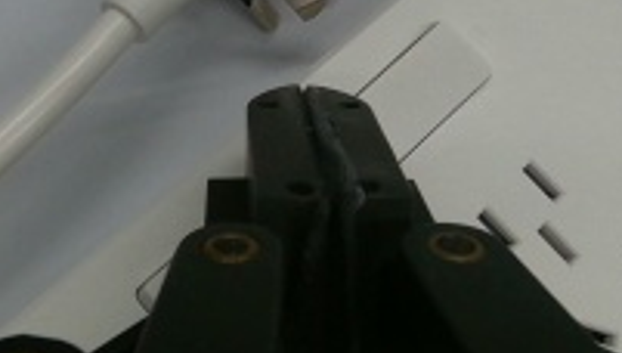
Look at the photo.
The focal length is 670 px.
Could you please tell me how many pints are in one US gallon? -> There are 8 US pints in one US gallon.
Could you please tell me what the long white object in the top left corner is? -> A white cable
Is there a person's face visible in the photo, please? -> No, there isn't.
What depth would a depth sensor at the camera report for the point at (419, 78) (m)? Number only. -> 0.122
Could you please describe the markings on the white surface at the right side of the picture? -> Small dark rectangular slots
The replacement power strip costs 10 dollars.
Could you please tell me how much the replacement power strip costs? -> The replacement power strip costs 10 dollars.
